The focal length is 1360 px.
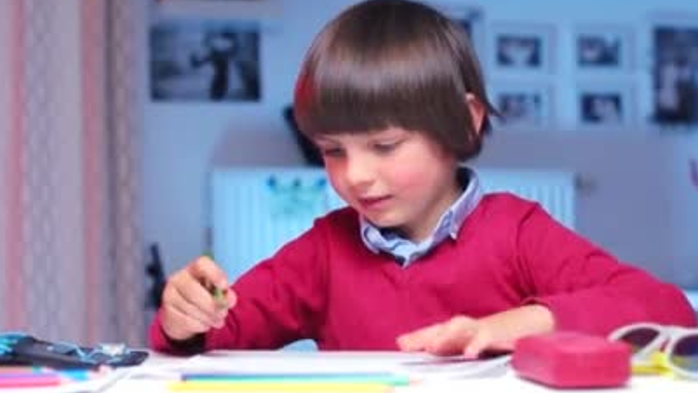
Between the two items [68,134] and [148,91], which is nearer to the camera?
[68,134]

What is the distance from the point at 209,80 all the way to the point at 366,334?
2.17 metres

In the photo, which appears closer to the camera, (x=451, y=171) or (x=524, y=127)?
(x=451, y=171)

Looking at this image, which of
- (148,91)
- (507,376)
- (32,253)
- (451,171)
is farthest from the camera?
(148,91)

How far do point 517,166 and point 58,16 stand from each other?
61.6 inches

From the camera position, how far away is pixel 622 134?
377 cm

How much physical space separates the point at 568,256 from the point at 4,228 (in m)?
1.46

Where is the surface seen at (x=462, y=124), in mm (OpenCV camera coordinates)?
(106, -68, 1270)

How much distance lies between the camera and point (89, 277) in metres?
2.53

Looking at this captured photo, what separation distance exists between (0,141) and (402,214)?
1381 millimetres

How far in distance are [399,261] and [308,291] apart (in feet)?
0.33

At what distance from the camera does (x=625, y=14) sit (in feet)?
12.4

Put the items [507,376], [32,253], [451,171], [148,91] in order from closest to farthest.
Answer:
[507,376]
[451,171]
[32,253]
[148,91]

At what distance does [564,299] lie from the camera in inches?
39.5

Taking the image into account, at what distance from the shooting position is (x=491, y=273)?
1281 mm

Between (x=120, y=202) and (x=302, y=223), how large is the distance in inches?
31.2

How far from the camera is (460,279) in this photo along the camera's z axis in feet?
4.20

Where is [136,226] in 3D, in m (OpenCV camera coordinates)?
(-0.41, 0.06, 2.63)

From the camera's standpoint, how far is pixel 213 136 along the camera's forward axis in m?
3.41

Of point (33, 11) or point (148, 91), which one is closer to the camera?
point (33, 11)

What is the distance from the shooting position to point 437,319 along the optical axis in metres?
1.28

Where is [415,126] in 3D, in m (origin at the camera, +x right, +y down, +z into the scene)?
(0.06, -0.06, 1.22)

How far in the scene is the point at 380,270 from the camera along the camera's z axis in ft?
4.29
